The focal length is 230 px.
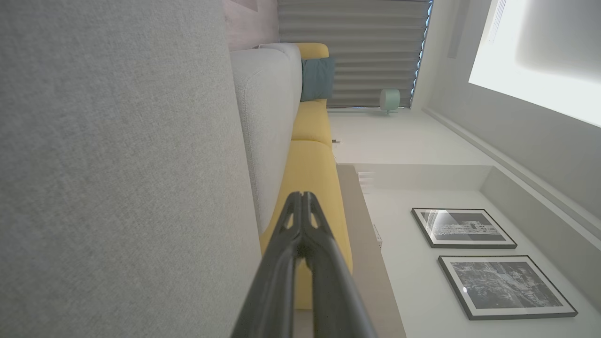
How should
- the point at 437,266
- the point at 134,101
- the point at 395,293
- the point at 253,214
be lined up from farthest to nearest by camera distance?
1. the point at 437,266
2. the point at 395,293
3. the point at 253,214
4. the point at 134,101

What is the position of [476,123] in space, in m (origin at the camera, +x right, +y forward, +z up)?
(2.050, 2.606, 0.656)

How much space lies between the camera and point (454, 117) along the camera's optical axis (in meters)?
3.01

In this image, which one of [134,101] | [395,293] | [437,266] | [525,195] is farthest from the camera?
[525,195]

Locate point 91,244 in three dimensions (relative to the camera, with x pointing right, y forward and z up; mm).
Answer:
(-124, 131, -39)

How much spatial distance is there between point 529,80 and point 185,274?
299.7 centimetres

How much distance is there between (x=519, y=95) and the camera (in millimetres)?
2088

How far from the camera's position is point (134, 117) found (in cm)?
16.0

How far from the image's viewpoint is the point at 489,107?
2.42 metres

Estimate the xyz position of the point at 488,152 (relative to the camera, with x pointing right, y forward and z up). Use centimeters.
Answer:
(191.8, 228.8, 27.5)

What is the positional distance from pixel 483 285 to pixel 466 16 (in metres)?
3.15

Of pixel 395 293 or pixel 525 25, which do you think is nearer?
pixel 395 293

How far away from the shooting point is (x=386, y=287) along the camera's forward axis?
104.7 centimetres

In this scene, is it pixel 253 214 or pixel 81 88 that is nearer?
pixel 81 88

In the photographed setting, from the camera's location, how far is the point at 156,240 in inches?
7.20

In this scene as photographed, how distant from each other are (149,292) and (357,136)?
8.872 feet

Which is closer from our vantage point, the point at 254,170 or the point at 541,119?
the point at 254,170

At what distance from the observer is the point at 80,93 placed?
0.398ft

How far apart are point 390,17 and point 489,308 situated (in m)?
3.48

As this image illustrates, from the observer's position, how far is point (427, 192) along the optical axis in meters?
2.21

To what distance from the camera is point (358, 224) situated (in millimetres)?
1418

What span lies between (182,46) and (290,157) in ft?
4.24

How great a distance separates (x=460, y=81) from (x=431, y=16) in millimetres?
1017
